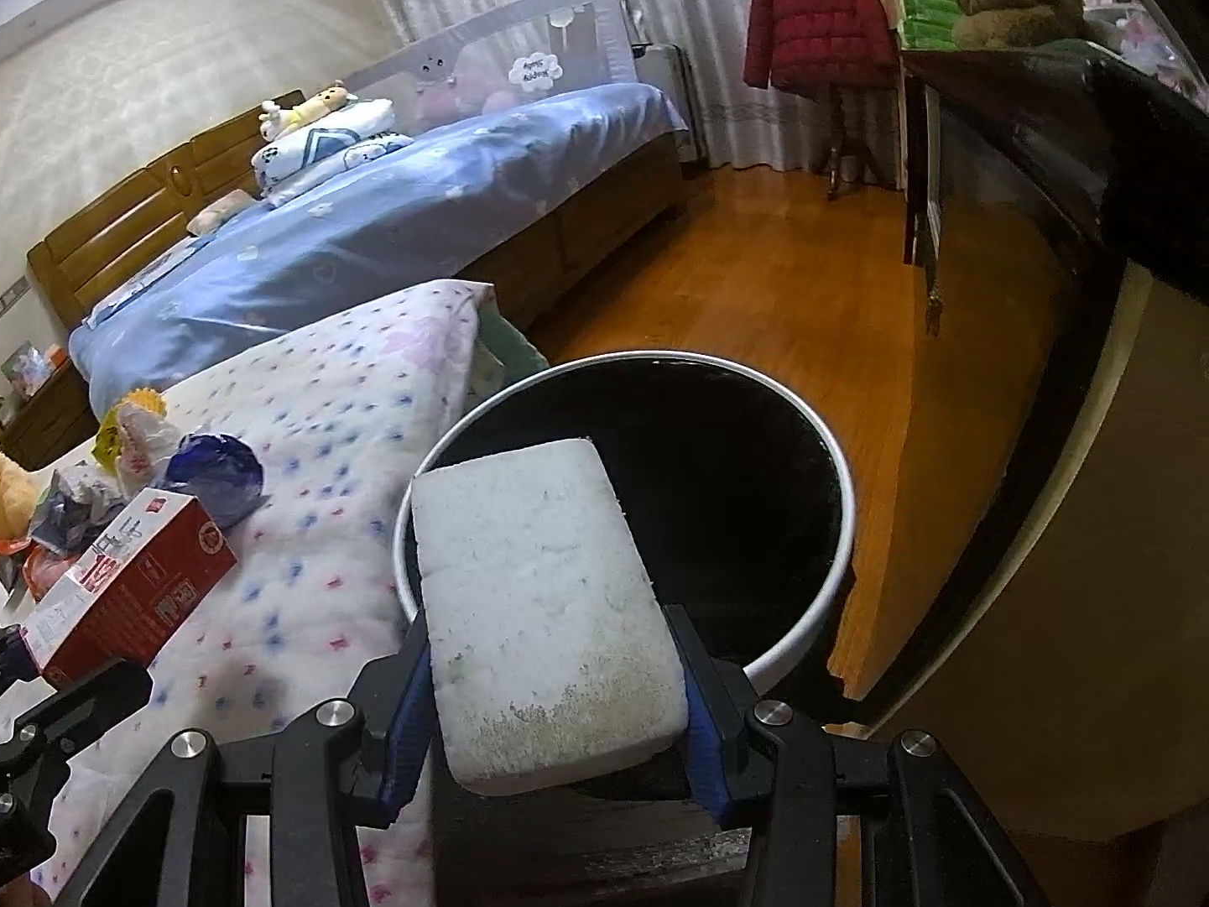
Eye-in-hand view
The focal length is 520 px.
Prompt: The white foam block seen at 554,657 — how wide is it in reality?
Response: The white foam block seen at 554,657: about 0.046 meters.

